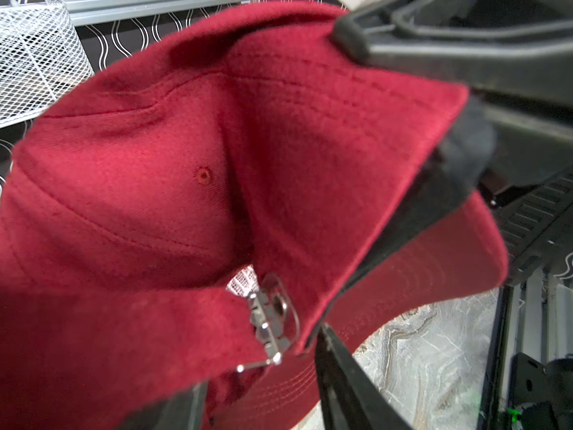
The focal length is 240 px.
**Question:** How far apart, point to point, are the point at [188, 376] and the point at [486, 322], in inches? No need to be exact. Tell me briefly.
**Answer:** The real-world distance between the point at [188, 376] and the point at [486, 322] is approximately 22 in.

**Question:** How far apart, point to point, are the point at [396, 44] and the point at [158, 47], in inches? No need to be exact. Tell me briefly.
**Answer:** The real-world distance between the point at [396, 44] and the point at [158, 47] is approximately 3 in.

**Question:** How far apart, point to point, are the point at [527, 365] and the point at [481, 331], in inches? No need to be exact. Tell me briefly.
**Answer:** The real-world distance between the point at [527, 365] and the point at [481, 331] is approximately 2 in.

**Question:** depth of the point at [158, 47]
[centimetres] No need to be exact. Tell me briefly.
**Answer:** The depth of the point at [158, 47] is 7 cm.

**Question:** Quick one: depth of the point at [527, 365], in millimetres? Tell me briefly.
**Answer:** Measured from the camera, the point at [527, 365] is 404 mm away.

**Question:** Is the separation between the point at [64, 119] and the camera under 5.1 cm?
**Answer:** No

